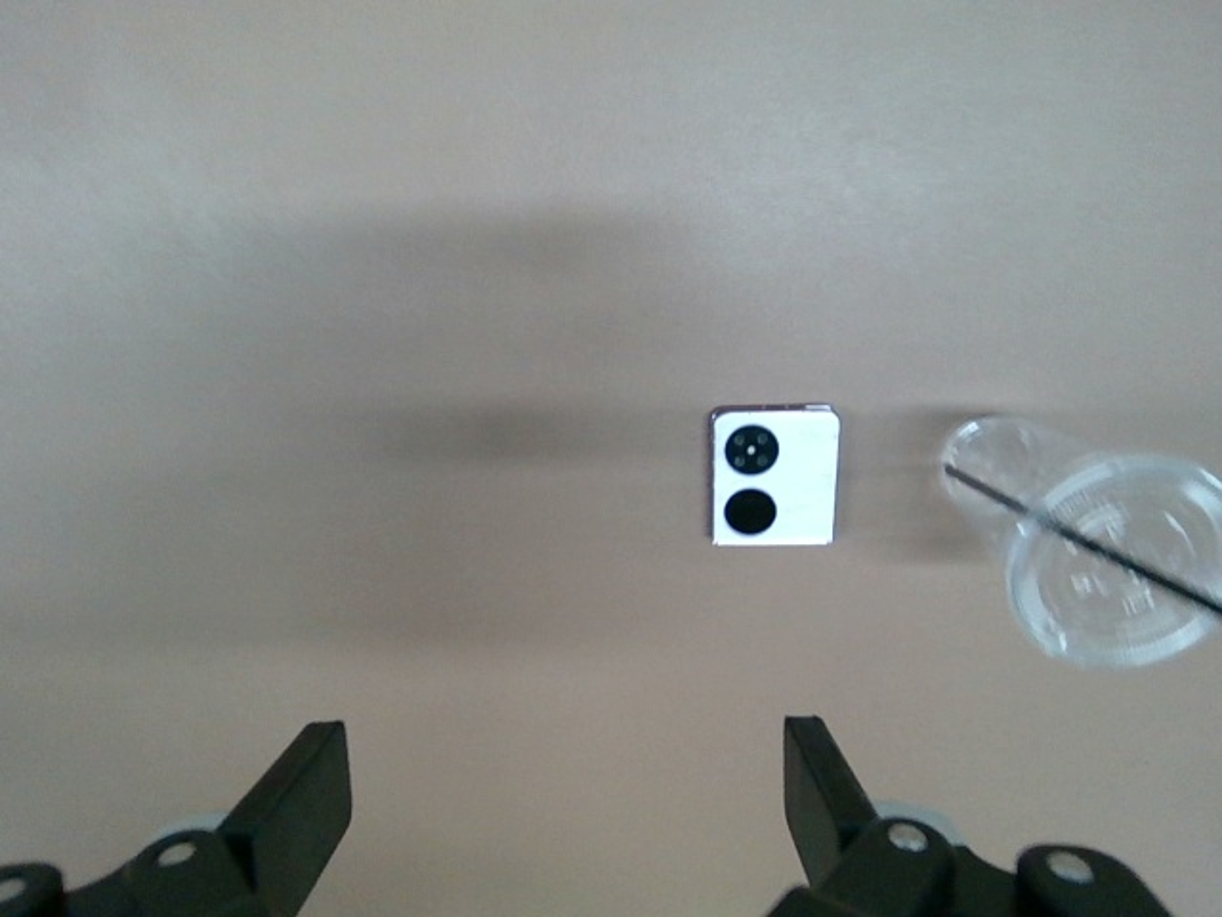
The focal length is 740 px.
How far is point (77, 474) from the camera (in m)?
0.486
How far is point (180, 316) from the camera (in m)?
0.449
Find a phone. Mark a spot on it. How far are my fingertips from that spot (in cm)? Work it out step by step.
Where the fingertips would meet: pixel (567, 730), depth ~ 16.4 cm
Phone: pixel (774, 453), depth ~ 45.0 cm
Forward = object depth - fingertip depth = 45.0 - 16.4 = 28.6 cm
Right of the fingertips ~ 10.7 cm
Down from the fingertips ~ -6.5 cm
Distance = sqrt(forward**2 + right**2 + down**2) = sqrt(28.6**2 + 10.7**2 + (-6.5)**2) = 31.2 cm
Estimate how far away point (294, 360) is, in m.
0.454
